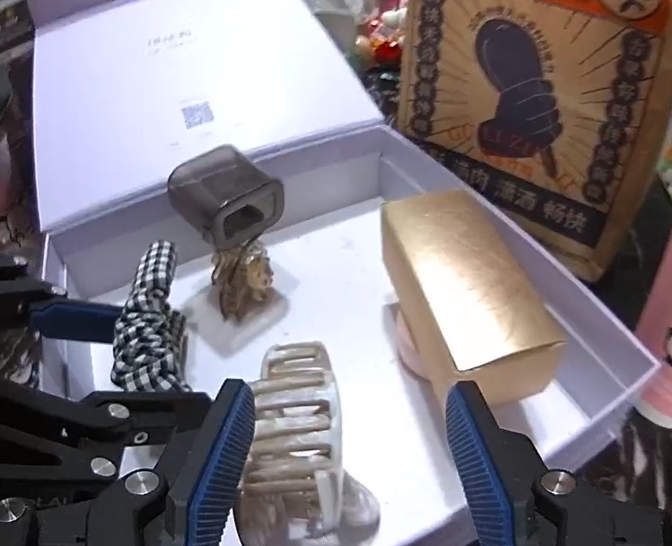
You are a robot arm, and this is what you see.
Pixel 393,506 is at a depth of 176 millimetres.
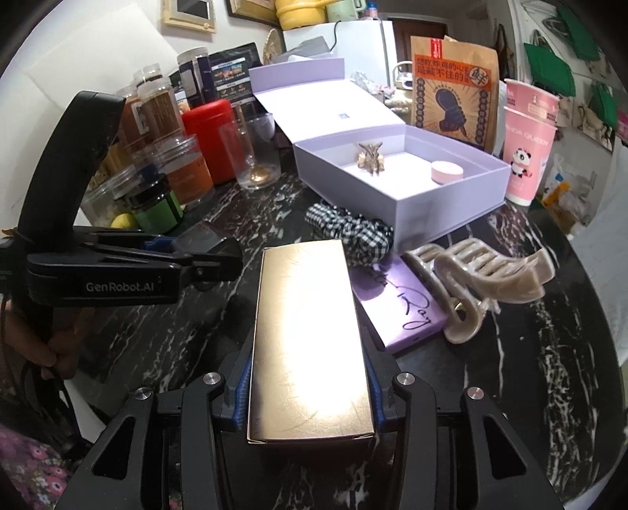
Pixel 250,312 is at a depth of 191 millimetres.
